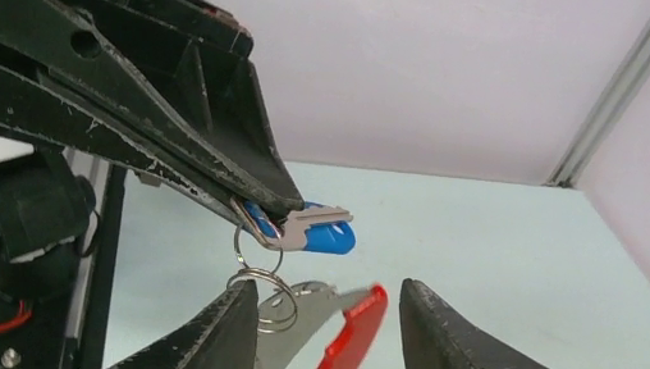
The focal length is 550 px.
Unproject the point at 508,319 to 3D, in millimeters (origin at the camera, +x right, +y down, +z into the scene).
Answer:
(214, 158, 629)

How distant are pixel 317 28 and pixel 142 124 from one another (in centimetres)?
58.8

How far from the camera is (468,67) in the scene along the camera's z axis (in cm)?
79.7

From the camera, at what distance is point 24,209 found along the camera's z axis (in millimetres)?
409

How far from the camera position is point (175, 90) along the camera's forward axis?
199 mm

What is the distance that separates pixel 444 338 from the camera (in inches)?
3.80

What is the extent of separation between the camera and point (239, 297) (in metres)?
0.123

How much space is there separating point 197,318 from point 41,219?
1.190ft

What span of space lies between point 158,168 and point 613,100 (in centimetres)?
84.4

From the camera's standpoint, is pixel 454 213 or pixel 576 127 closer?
pixel 454 213

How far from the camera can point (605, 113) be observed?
85.8cm

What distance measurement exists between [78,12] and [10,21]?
22 millimetres

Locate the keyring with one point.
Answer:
(334,367)

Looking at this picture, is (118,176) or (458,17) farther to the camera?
(458,17)

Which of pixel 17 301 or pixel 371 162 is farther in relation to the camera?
pixel 371 162

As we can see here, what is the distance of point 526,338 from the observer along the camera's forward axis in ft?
2.005

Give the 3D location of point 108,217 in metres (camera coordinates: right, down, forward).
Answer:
(-0.239, 0.037, 0.608)

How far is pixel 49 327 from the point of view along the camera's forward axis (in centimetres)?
47.5
